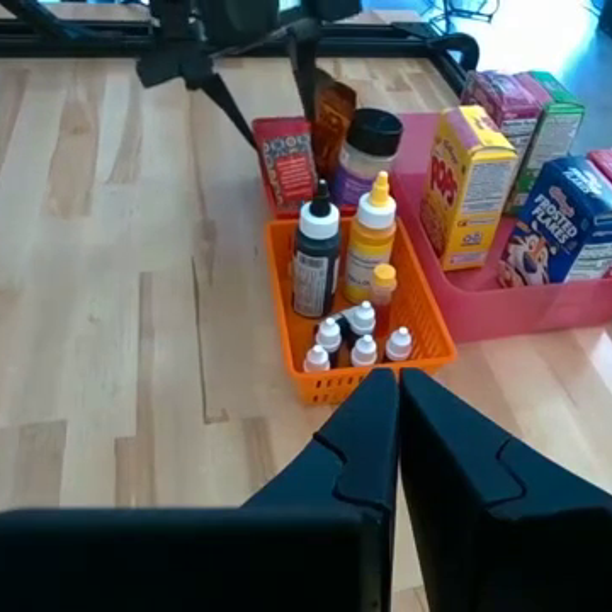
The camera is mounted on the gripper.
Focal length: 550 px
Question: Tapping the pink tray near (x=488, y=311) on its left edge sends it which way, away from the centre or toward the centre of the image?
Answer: away from the centre

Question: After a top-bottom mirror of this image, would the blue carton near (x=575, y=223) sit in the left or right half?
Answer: right

